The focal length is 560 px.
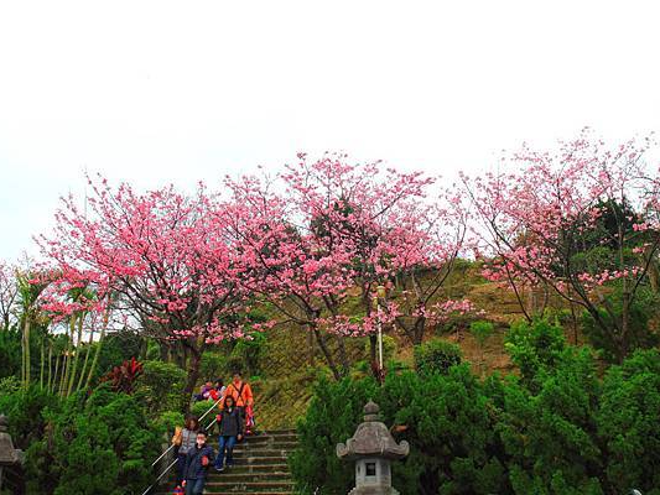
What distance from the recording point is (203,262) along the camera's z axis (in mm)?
14117

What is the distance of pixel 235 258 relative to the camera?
13914 millimetres

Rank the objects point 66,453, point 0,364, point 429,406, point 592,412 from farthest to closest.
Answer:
1. point 0,364
2. point 66,453
3. point 429,406
4. point 592,412

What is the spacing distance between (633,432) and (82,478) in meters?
7.09

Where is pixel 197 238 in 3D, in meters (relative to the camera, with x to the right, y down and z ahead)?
(-3.45, -0.24, 14.67)

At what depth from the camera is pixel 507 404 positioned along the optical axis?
6.39m

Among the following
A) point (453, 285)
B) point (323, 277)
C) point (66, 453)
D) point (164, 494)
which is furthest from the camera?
point (453, 285)

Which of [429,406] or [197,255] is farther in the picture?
[197,255]

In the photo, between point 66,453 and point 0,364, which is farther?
point 0,364

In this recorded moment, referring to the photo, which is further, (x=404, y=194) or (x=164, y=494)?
(x=404, y=194)

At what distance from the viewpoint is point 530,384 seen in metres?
8.04

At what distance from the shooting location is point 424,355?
44.6ft

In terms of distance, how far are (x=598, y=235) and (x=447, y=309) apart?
7.37 meters

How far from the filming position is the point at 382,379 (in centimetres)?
1121

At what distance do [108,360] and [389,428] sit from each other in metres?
17.8

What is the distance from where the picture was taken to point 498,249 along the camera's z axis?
52.0 feet

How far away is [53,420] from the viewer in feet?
28.1

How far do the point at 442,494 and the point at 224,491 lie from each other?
16.7 feet

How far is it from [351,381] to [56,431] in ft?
14.9

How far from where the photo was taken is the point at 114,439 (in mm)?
8941

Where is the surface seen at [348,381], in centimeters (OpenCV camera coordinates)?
(25, 182, 757)

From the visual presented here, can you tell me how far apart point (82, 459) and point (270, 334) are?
16304 mm

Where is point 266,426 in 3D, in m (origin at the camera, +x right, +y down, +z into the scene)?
(-2.03, 5.77, 18.10)
